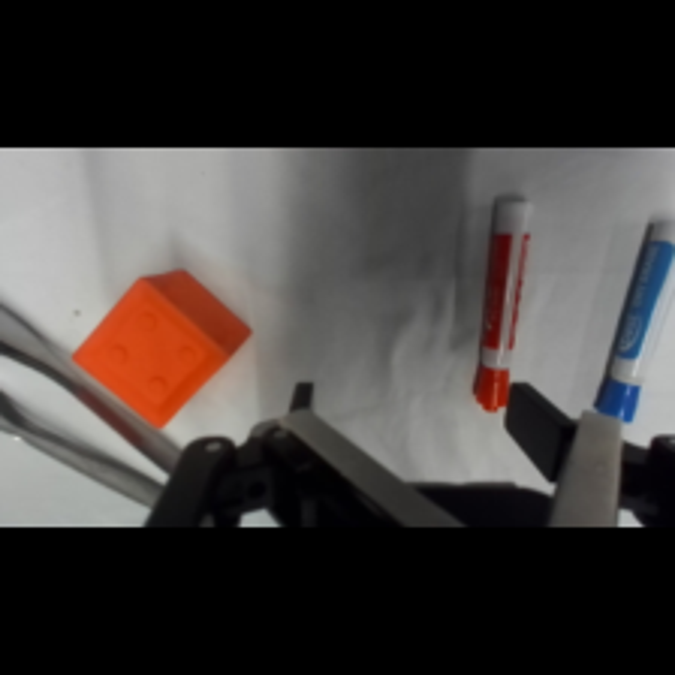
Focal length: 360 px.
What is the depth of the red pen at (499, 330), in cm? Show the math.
Real size ≈ 13.0 cm
Edges: (491, 411), (514, 198)
Size in the image = √((514 - 491)² + (411 - 198)²) = 214 px
Distance = focal length · real size / size in the image = 360 · 13.0 / 214 = 21.9 cm
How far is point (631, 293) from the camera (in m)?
0.230
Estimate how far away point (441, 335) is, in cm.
23.5
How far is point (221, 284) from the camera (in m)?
0.224
